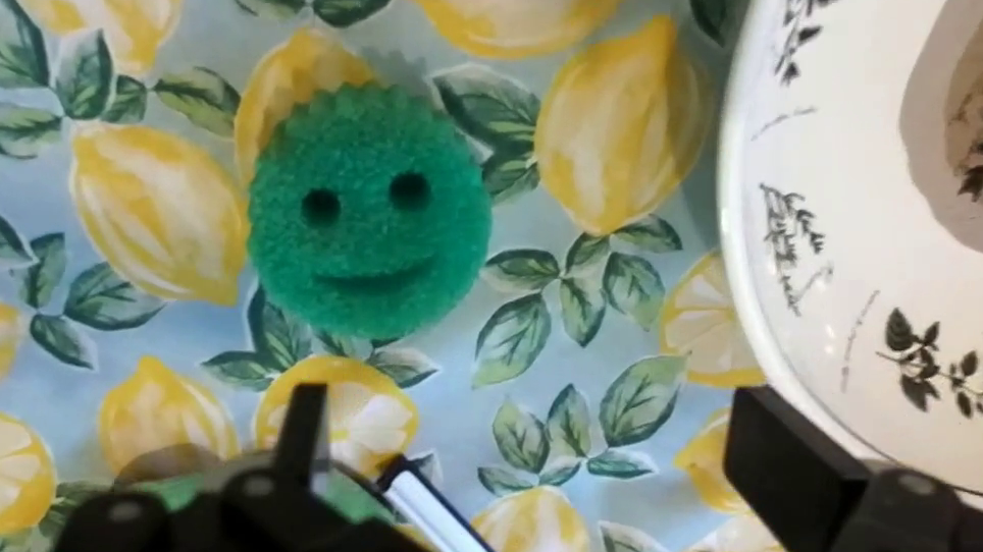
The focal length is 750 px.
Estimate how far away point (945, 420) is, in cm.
31.4
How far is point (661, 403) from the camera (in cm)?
35.7
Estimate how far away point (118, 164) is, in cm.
31.5
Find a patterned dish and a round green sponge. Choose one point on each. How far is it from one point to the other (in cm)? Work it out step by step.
Patterned dish: pixel (883, 189), depth ≈ 30.5 cm
Round green sponge: pixel (371, 202), depth ≈ 28.1 cm
Offset in the image plane ≈ 20.8 cm
Depth offset = 30.5 - 28.1 = 2.4 cm
Distance = √(offset in the image plane² + depth offset²) = √(20.8² + 2.4²) = 20.9 cm
